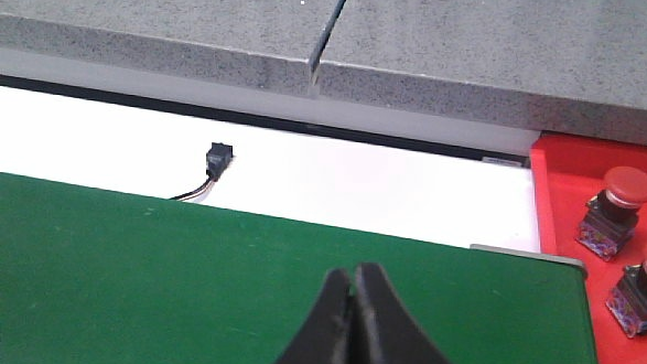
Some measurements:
Suppose the red button at 631,184 and the small black plug at 218,157 switched positions. On which side of the red button at 631,184 would the small black plug at 218,157 then be, right or left?

Right

With zero at the image's left edge, would a horizontal ruler reading at the small black plug at 218,157 exceed one at the red button at 631,184?

No

